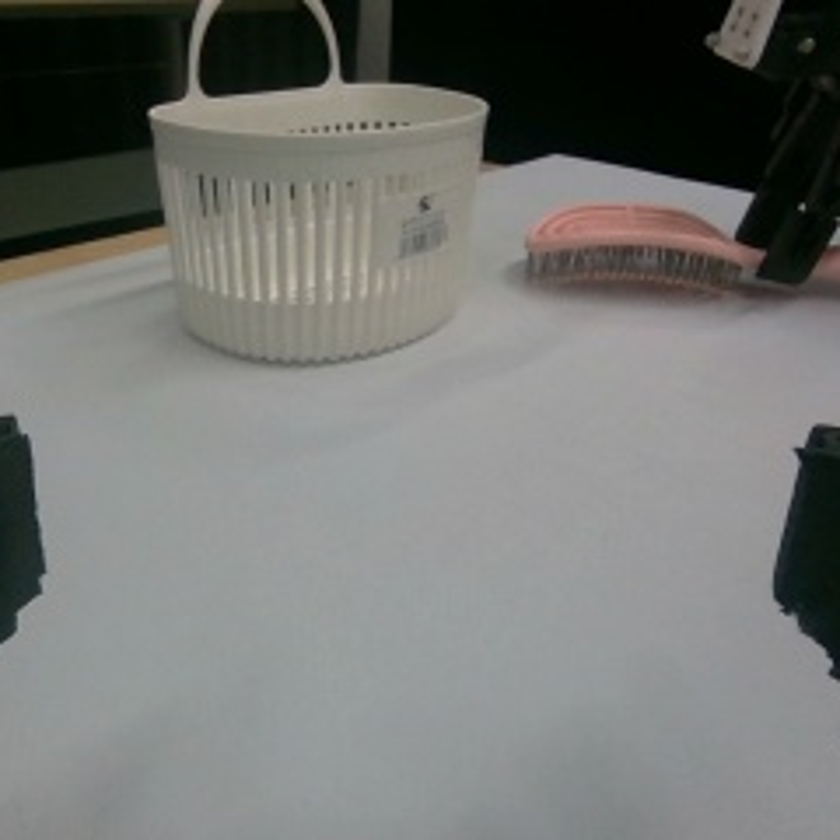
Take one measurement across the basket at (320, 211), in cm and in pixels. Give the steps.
Actual size: about 13.9 cm
Edges: (159, 182), (474, 182)
Size in the image = 474 - 159 = 315 px
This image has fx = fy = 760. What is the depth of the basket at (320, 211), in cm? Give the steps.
Depth = focal length * actual size / size in the image = 760 * 13.9 / 315 = 33.5 cm
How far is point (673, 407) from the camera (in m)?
0.315
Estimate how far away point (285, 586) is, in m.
0.223
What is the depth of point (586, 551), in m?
0.237
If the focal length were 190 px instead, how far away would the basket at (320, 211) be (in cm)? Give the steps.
Depth = focal length * actual size / size in the image = 190 * 13.9 / 315 = 8.4 cm
